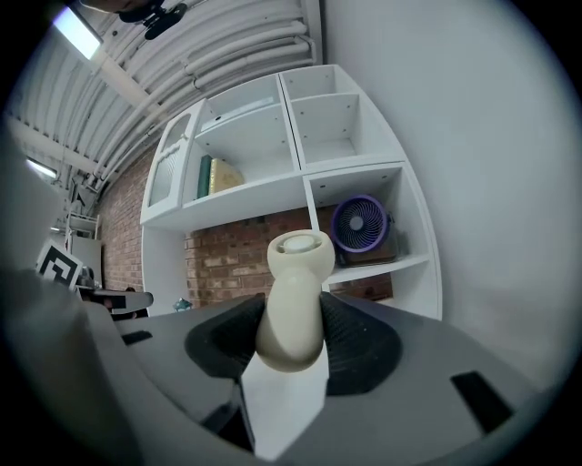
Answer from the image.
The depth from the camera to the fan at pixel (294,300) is 3.4 inches.
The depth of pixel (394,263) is 10.4 inches.
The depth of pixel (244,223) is 27.1 inches.
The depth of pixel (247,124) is 18.1 inches.
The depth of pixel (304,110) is 17.2 inches.
